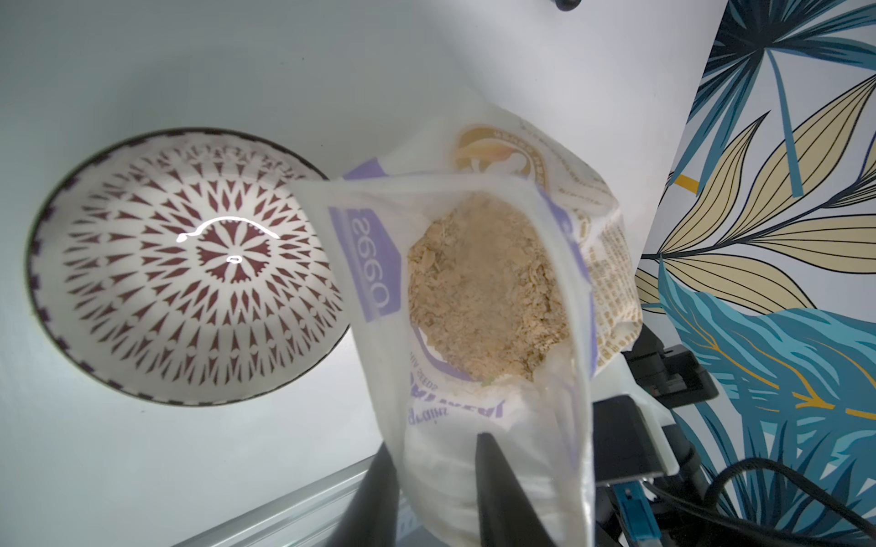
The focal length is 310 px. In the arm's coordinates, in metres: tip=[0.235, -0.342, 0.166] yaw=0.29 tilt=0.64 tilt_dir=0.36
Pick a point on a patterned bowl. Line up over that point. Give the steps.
Patterned bowl: at (187, 297)
Going straight down, the gripper lands at: (322, 299)
Offset right in the image: about -0.059 m
Offset up in the image: about 0.011 m
Image right, in the arm's axes = (cos(yaw), sin(yaw)) = (cos(0.29), sin(0.29)) = (0.958, 0.286)
Image up, in the arm's axes = (-sin(yaw), cos(yaw)) = (-0.286, 0.958)
Move = offset right * image right + offset up * image up = -0.059 * (0.958, 0.286) + 0.011 * (-0.286, 0.958) = (-0.060, -0.006) m
New position = tip + move = (0.235, -0.342) + (-0.060, -0.006) = (0.175, -0.348) m
Distance to move = sqrt((-0.060)^2 + (-0.006)^2) = 0.060 m
Lined up to begin with (within 0.02 m)? 0.060 >= 0.02, so no
